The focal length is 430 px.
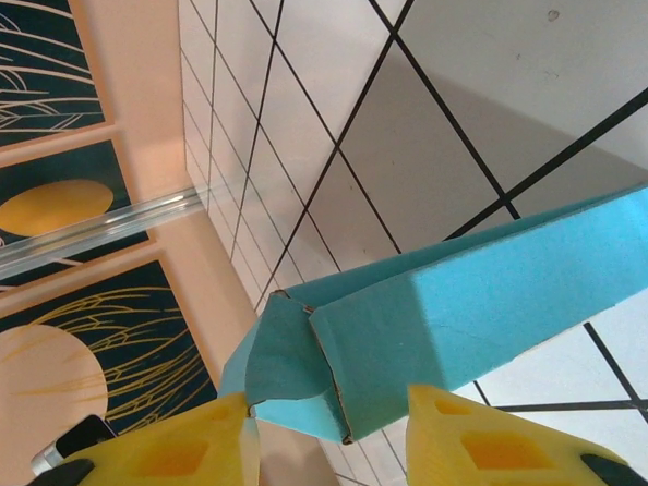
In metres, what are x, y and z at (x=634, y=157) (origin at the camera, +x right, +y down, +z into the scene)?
(0.103, -0.028, 0.143)

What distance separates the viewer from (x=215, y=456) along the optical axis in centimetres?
6.4

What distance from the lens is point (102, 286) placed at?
79.5 cm

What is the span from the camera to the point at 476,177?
20.5 cm

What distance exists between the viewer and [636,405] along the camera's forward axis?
17.4cm

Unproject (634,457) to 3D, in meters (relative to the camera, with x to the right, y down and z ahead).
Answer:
(0.136, 0.094, 0.185)

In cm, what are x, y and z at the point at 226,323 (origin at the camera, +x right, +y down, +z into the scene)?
(-18.9, 15.5, 82.9)

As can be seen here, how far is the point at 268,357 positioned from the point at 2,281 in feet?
2.831

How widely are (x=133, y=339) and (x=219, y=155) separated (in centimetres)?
41.1

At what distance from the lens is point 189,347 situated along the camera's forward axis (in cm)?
79.6

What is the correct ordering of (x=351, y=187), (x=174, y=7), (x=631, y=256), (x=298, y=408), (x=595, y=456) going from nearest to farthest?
(x=595, y=456) → (x=298, y=408) → (x=631, y=256) → (x=351, y=187) → (x=174, y=7)

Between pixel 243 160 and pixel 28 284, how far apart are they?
1.762ft

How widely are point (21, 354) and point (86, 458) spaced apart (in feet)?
2.727

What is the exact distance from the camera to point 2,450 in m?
0.670

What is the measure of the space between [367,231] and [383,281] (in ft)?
0.696

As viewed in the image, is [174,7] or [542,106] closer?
[542,106]

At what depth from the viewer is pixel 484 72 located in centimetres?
18.1

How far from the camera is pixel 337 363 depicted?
9.7 cm

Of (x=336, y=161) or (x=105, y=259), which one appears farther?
(x=105, y=259)

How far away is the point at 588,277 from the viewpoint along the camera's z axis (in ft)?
0.410

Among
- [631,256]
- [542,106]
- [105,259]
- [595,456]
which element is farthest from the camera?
[105,259]

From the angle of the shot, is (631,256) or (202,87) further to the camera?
(202,87)
